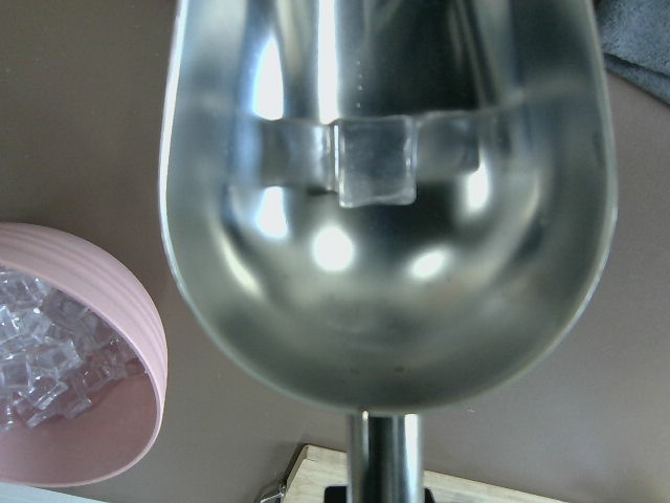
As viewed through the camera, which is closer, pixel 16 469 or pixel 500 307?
pixel 500 307

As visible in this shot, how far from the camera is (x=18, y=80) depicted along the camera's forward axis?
0.972 feet

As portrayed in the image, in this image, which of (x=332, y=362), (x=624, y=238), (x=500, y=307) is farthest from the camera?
(x=624, y=238)

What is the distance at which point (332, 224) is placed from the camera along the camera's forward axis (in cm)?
15.7

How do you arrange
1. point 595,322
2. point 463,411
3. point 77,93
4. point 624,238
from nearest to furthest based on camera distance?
point 77,93 → point 624,238 → point 595,322 → point 463,411

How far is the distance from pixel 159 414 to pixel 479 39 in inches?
11.04

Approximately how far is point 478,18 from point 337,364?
4.70 inches

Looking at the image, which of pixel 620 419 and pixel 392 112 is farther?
pixel 620 419

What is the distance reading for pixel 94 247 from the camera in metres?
0.316

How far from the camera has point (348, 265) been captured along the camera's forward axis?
0.508ft

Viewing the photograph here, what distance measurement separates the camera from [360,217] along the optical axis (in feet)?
0.514

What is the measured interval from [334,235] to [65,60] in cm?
23.7

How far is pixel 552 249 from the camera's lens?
17.6 centimetres

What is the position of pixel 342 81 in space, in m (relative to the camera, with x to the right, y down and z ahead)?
(0.002, -0.055, 0.157)

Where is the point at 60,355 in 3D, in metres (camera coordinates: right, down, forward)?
(-0.199, 0.076, 0.348)

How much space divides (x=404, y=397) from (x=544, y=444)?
40.8cm

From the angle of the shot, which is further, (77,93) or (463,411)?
(463,411)

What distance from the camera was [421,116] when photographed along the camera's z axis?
0.529 feet

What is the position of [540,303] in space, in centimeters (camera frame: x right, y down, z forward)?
(7.1, 1.9, 16.9)

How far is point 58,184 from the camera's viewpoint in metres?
0.332

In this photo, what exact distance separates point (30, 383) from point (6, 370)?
0.019 m

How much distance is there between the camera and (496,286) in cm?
16.3

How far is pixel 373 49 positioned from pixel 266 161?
5.0 centimetres
